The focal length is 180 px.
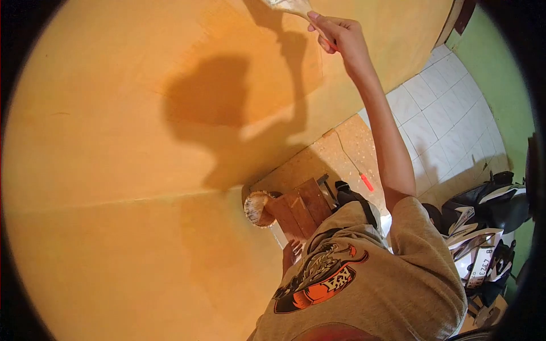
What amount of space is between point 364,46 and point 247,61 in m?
0.302

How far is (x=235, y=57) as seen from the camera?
1.137 feet

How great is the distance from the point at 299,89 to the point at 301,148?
0.838 metres

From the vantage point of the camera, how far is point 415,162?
3.530 feet

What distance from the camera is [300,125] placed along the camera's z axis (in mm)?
1008

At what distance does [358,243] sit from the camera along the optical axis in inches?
12.46

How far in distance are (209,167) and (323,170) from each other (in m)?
0.913

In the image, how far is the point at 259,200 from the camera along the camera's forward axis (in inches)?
60.09

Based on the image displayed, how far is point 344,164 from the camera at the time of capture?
132.2cm

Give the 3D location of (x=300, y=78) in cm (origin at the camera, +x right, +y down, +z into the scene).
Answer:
(9.9, -35.0, 55.0)

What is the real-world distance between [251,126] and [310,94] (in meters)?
0.303

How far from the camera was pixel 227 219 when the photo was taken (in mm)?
1099

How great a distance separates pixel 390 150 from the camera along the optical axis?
0.248 meters

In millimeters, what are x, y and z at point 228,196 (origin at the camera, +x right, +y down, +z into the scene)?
(-344, 150, 1346)

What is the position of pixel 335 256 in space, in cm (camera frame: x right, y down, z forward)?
(13.9, 17.4, 33.9)

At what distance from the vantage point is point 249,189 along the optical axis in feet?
5.603

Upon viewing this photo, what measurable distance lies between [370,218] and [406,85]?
1.430 metres

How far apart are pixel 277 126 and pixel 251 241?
0.783 meters
